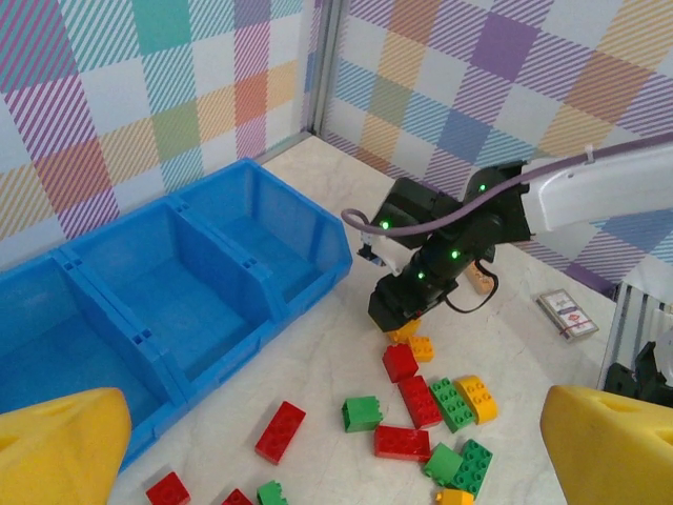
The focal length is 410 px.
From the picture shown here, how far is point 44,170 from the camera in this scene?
0.526m

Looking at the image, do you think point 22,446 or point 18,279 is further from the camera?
point 18,279

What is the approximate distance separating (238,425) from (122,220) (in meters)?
0.301

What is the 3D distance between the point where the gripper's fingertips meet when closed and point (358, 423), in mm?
434

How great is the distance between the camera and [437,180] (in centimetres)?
91.1

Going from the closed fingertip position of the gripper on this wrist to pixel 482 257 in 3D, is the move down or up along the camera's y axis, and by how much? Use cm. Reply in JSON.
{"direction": "up", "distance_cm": 3.2}

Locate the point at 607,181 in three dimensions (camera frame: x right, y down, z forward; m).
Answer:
(0.237, -0.062, 0.351)

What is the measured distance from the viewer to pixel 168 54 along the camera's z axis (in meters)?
0.587

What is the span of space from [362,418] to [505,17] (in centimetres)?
66.5

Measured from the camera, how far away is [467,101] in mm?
783

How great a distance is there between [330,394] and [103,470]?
1.575ft

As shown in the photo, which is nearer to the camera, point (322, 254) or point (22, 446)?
point (22, 446)

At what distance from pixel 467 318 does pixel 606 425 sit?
620 mm

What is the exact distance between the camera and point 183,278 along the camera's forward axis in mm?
623

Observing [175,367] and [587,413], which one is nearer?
[587,413]

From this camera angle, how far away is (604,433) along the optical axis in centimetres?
7.4

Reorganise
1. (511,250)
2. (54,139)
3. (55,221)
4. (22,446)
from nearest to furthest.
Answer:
(22,446)
(54,139)
(55,221)
(511,250)

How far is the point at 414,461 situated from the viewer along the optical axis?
498 mm

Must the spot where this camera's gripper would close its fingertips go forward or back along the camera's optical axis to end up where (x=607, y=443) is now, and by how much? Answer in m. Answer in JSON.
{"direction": "back", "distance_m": 0.020}

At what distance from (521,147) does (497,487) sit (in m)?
0.576

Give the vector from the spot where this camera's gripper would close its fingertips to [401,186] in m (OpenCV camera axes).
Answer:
(0.077, -0.109, 0.364)

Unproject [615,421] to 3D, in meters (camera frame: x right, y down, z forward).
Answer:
(0.050, 0.029, 0.071)

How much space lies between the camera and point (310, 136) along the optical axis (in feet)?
3.185

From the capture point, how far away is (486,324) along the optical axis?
0.662 metres

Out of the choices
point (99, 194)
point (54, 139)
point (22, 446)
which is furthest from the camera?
point (99, 194)

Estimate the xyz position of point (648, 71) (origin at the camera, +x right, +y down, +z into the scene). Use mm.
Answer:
(472, -272, 608)

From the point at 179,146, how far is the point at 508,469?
2.232 ft
